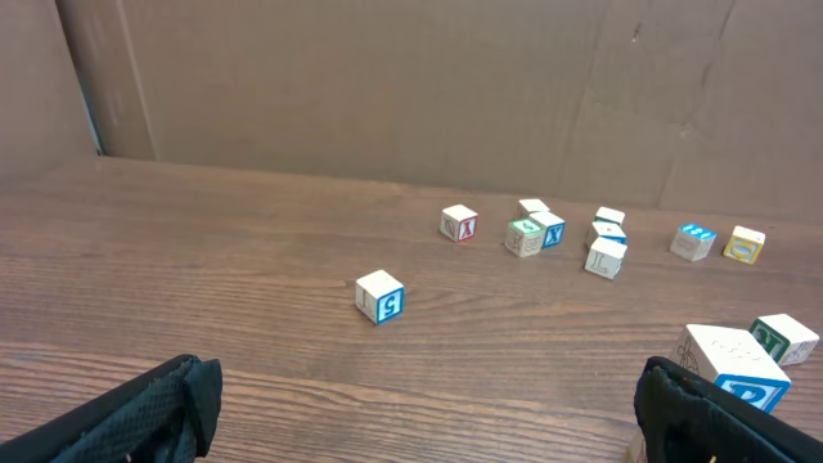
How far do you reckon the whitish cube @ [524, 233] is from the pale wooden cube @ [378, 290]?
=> about 187mm
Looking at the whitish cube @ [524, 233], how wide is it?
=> about 38mm
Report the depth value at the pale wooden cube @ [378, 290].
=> about 351mm
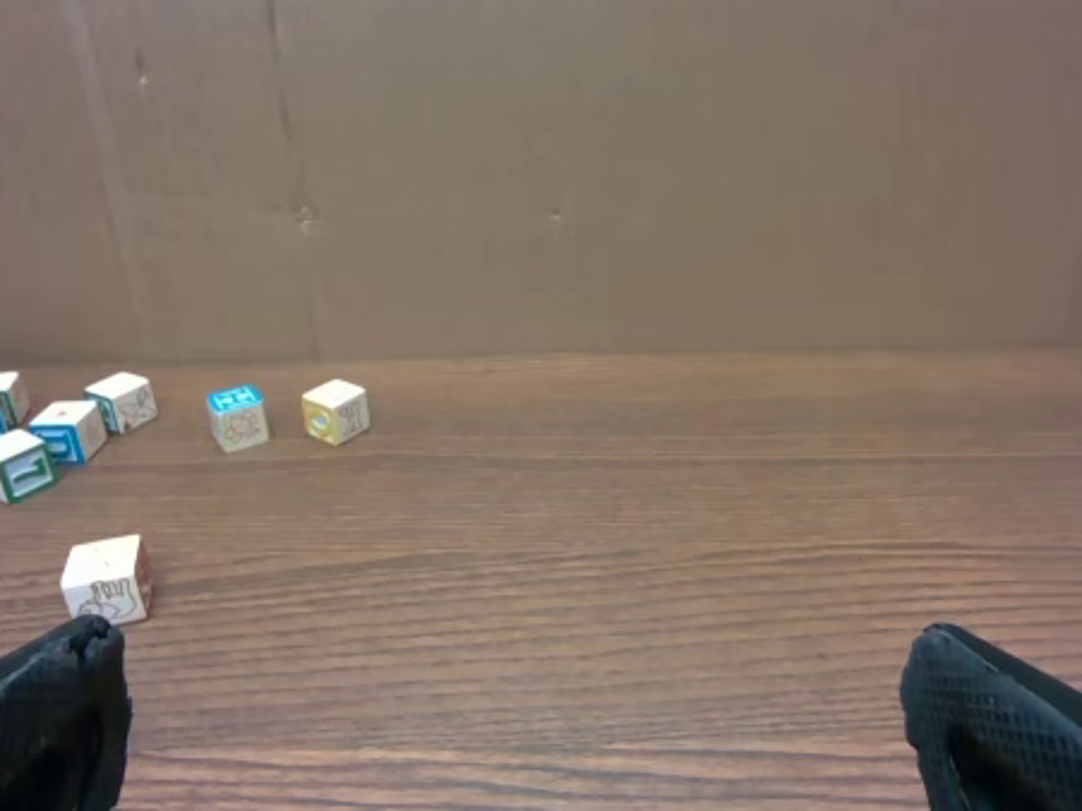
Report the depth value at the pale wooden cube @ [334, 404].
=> about 501mm
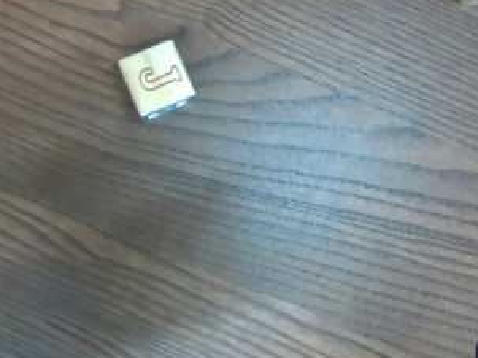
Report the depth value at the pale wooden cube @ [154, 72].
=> about 256mm
